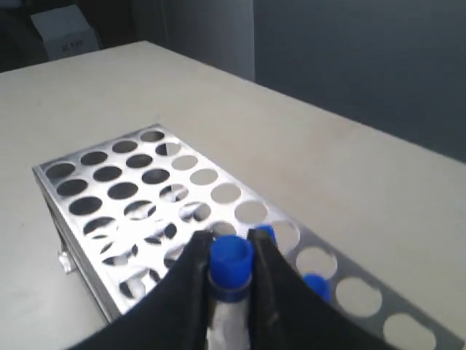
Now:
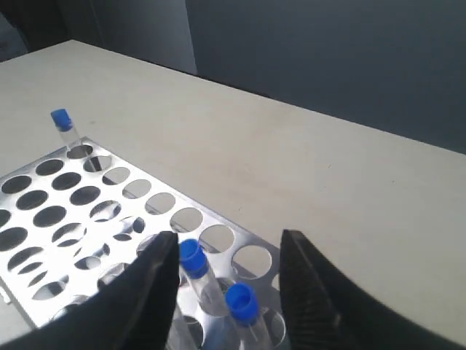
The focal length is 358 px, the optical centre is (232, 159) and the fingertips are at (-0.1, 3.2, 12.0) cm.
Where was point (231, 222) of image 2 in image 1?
[295, 220]
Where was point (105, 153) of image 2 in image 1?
[176, 141]
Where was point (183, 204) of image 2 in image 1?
[249, 197]
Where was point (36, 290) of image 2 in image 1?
[107, 256]
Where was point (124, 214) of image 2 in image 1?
[191, 198]
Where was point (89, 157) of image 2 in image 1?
[160, 143]
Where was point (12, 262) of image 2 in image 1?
[87, 227]
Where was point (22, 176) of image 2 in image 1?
[100, 152]
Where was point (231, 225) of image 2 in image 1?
[295, 223]
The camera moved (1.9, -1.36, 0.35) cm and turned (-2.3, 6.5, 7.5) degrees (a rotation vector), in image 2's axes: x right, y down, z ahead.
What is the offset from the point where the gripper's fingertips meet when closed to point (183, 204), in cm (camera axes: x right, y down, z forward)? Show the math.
Same point in image 1: (249, 197)
Lens distortion: small
With the camera's turn undone = (249, 197) rotated by (2.3, -6.5, -7.5) degrees = (212, 183)
Parallax in x = 212 − 183 = 29 px
Pixels from centre = 212 − 232 = -20 px
Depth = (focal length × move right − pixels from centre × move ahead) ÷ parallax = (358 × 1.9 − (-20) × 0.35) ÷ 29 = (680.2 − (-7)) ÷ 29 = 687.2 ÷ 29 = 23.7 cm
Right of the camera = (x − centre x) × depth ÷ focal length = (183 − 232) × 23.7 ÷ 358 = -3.2 cm
Down from the camera = (y − centre y) × depth ÷ focal length = (204 − 159) × 23.7 ÷ 358 = 3.0 cm
From the fingertips = (right, down, depth) − fingertips = (-3.2, 3.0, 23.7) − (-0.1, 3.2, 12.0) = (-3.1, -0.2, 11.7) cm
Between the fingers? no
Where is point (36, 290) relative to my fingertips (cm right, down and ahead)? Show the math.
Same point in image 1: (107, 256)
Lens distortion: small
With the camera's turn undone = (107, 256) rotated by (2.3, -6.5, -7.5) degrees = (75, 263)
Parallax in x = 75 − 36 = 39 px
Pixels from centre = 75 − 232 = -157 px
Depth = (focal length × move right − pixels from centre × move ahead) ÷ parallax = (358 × 1.9 − (-157) × 0.35) ÷ 39 = (680.2 − (-54.95)) ÷ 39 = 735.15 ÷ 39 = 18.8 cm
Right of the camera = (x − centre x) × depth ÷ focal length = (36 − 232) × 18.8 ÷ 358 = -10.3 cm
Down from the camera = (y − centre y) × depth ÷ focal length = (290 − 159) × 18.8 ÷ 358 = 6.9 cm
From the fingertips = (right, down, depth) − fingertips = (-10.3, 6.9, 18.8) − (-0.1, 3.2, 12.0) = (-10.2, 3.7, 6.8) cm
Between the fingers? no
